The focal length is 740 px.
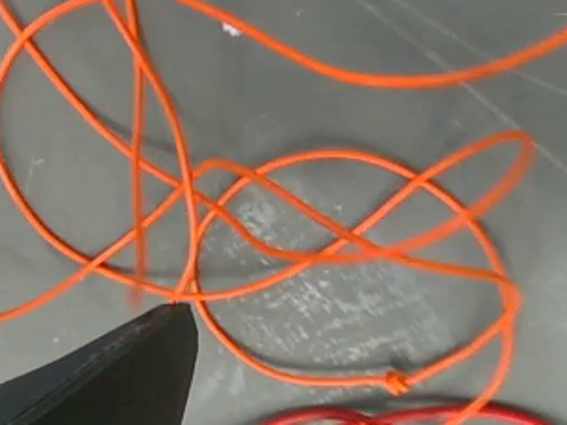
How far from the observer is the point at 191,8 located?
0.594 feet

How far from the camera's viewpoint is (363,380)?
8.00 inches

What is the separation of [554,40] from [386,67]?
39mm

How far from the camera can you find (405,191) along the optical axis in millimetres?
182

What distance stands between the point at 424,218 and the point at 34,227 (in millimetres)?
106

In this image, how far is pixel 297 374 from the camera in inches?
8.24

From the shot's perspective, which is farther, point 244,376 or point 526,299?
point 244,376

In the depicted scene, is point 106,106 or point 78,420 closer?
point 78,420

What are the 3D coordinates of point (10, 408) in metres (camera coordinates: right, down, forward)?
(-0.033, 0.024, 0.096)

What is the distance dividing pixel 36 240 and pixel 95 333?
0.031 m

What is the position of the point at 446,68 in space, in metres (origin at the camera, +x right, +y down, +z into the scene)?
(0.038, -0.034, 0.170)

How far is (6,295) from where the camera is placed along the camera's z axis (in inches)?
8.84

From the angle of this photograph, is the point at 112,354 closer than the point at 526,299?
Yes

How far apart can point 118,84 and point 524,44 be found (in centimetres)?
10.0

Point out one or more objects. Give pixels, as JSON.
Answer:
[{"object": "orange cables", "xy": [397, 380]}]

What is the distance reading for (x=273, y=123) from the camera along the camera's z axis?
0.609ft

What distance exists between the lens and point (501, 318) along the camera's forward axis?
0.615ft

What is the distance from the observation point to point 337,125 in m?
0.182
